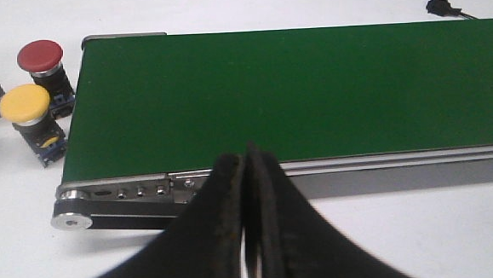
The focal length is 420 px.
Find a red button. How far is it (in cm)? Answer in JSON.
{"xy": [40, 55], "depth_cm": 37.7}
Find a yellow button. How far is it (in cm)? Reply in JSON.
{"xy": [25, 103], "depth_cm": 34.3}
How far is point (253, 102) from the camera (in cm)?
36.2
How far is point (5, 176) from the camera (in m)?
0.380
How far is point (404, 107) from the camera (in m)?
0.365
